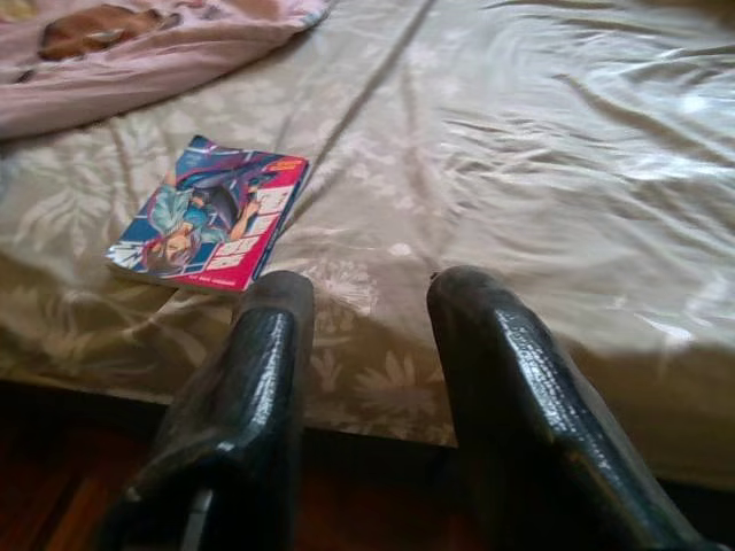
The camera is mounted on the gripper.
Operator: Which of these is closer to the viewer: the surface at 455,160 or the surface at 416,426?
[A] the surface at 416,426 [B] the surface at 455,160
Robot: [A] the surface at 416,426
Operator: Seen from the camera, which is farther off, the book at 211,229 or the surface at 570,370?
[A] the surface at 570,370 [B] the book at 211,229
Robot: [B] the book at 211,229
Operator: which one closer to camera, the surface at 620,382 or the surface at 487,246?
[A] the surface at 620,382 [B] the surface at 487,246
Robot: [A] the surface at 620,382
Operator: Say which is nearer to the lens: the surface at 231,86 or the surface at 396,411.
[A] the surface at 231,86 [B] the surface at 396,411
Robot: [B] the surface at 396,411
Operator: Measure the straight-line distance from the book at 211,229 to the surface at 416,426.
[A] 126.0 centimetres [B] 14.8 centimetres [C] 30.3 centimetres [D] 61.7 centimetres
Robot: [C] 30.3 centimetres
